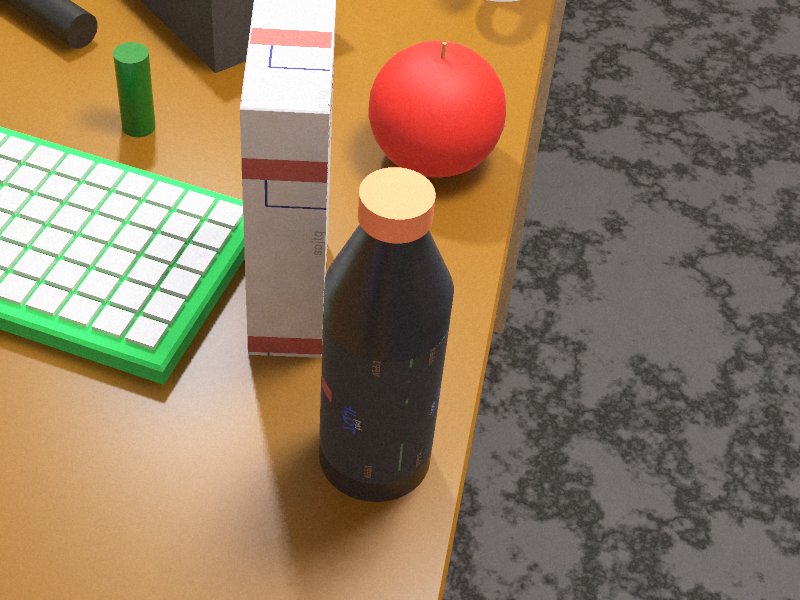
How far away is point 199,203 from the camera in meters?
0.721

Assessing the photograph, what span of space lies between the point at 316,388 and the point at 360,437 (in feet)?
0.280

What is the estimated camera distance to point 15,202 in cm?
71.2

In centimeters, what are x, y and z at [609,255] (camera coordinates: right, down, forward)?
(31.0, -6.6, 190.8)

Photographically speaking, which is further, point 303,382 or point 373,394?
point 303,382

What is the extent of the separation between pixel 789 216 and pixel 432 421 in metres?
1.529

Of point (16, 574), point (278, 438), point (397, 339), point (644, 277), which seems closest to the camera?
point (397, 339)

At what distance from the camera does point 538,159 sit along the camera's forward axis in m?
2.044

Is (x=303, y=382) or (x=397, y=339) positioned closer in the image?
(x=397, y=339)

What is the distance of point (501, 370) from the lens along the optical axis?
5.723 feet

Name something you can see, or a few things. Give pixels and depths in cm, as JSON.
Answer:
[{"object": "cylinder", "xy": [134, 89], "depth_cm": 75.4}, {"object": "bottle", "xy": [384, 342], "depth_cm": 52.9}]

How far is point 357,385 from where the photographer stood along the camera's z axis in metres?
0.553

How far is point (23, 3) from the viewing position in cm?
83.5

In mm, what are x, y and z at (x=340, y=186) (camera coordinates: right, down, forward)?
(-35, -67, 763)

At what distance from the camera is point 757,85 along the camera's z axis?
221.3 cm

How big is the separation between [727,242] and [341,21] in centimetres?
119.9

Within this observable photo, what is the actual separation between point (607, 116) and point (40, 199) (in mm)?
1535

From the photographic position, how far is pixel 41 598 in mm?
569
